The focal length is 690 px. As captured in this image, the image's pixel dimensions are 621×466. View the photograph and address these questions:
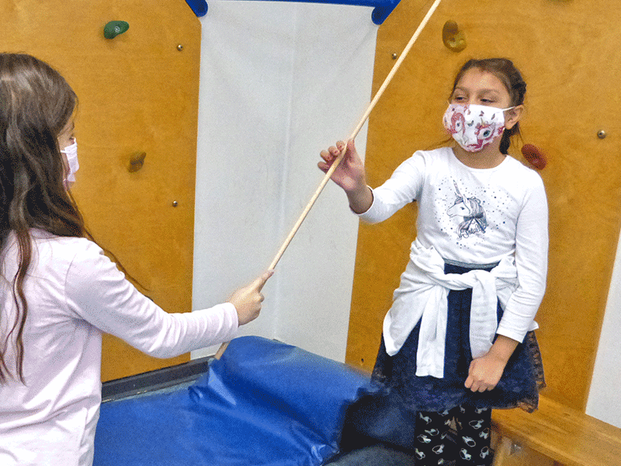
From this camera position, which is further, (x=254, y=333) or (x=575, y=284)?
(x=254, y=333)

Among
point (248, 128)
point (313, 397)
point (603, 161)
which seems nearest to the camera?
point (603, 161)

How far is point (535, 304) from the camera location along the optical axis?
1.63 meters

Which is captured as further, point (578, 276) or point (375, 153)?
point (375, 153)

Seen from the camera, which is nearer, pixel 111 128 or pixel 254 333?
pixel 111 128

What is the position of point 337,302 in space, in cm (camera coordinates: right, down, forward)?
(10, 27, 270)

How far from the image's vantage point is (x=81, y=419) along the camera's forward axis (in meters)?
1.05

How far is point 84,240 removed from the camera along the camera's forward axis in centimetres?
99

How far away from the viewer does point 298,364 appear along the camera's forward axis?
2433mm

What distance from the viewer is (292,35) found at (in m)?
2.70

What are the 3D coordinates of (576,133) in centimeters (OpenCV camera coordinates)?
(73, -28, 195)

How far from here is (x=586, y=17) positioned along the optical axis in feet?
6.23

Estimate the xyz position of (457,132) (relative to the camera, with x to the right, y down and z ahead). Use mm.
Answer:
(342, -234, 1631)

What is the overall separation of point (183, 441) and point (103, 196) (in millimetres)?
857

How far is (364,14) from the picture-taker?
2.44 metres

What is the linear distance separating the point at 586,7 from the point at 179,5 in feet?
4.24

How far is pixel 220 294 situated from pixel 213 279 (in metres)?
0.09

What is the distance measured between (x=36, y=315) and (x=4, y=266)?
8 cm

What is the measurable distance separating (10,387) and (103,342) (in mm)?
1416

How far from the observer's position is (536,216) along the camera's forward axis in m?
1.64

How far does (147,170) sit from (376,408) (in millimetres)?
1134

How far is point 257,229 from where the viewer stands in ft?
9.28

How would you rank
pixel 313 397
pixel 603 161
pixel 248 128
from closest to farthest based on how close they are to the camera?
pixel 603 161 < pixel 313 397 < pixel 248 128
